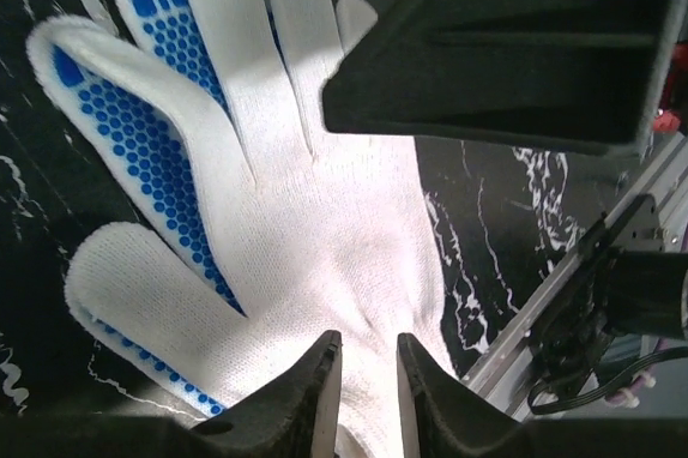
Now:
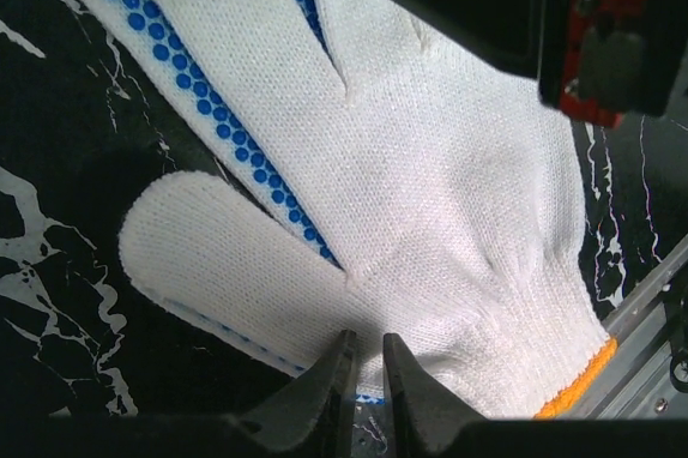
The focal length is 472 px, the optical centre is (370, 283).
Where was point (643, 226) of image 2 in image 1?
[495, 283]
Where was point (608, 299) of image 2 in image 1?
[474, 347]
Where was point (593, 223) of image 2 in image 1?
[449, 285]
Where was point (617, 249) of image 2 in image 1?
[475, 305]
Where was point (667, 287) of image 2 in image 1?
[528, 332]
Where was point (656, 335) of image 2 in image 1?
[522, 374]
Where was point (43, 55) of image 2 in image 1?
out of view
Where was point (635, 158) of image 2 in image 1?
[478, 230]
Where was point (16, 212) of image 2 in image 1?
out of view
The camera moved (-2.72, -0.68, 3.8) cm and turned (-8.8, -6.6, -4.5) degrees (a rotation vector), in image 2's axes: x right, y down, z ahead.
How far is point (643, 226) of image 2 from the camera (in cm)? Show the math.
Match in image 1: (495, 283)
Lens distortion: small
Without the rotation = (495, 283) rotated by (8.8, 6.6, 4.5) degrees = (560, 221)
Disparity in x = 560 - 643 = -83 px
Pixels from centre = 560 - 370 = 190 px
Depth = (focal length × move right - pixels from centre × move ahead) / disparity = (472 × (-2.72) - 190 × 3.8) / (-83) = (-1283.84 - 722) / (-83) = -2005.84 / (-83) = 24.2 cm
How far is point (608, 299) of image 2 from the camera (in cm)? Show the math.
Match in image 1: (474, 347)
Lens distortion: small
Without the rotation = (474, 347) rotated by (8.8, 6.6, 4.5) degrees = (529, 285)
Disparity in x = 529 - 608 = -79 px
Pixels from centre = 529 - 370 = 159 px
Depth = (focal length × move right - pixels from centre × move ahead) / disparity = (472 × (-2.72) - 159 × 3.8) / (-79) = (-1283.84 - 604.2) / (-79) = -1888.04 / (-79) = 23.9 cm
